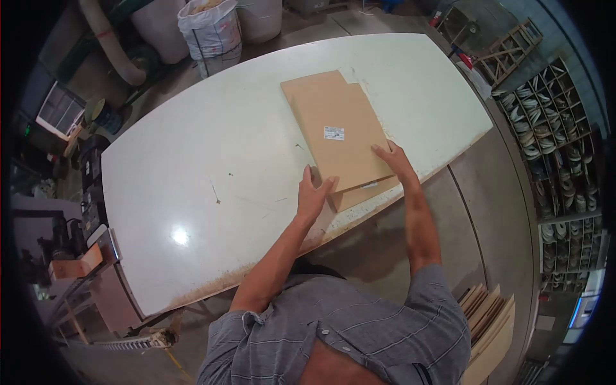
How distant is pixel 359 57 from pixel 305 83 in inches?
12.81

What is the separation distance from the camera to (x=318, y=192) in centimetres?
48.6

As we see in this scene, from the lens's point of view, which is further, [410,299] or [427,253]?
[427,253]

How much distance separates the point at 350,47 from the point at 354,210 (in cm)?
74.2

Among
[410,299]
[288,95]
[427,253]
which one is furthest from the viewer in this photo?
[288,95]

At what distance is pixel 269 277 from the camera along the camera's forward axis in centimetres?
39.4

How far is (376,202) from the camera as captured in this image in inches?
24.49

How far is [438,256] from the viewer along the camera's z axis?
0.386 m

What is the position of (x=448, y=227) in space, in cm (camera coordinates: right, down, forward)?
(127.1, 41.4, 153.0)

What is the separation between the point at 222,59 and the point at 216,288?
1.848 m

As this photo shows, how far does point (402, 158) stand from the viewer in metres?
0.529

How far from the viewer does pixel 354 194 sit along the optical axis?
59.7 cm

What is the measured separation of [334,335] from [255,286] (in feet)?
0.755

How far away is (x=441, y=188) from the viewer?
1.543 metres

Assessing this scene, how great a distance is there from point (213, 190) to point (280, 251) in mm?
322

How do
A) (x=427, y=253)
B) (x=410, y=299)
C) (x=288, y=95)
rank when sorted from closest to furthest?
(x=410, y=299), (x=427, y=253), (x=288, y=95)

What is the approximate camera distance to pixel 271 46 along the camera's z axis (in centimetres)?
197.3

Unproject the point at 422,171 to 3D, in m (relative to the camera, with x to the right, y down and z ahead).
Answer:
(0.405, -0.045, 0.659)

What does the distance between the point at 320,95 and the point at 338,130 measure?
0.559 feet

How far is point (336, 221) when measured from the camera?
23.34 inches

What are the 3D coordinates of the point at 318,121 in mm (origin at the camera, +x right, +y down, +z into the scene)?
(15, -198, 618)

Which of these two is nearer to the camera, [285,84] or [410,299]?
[410,299]
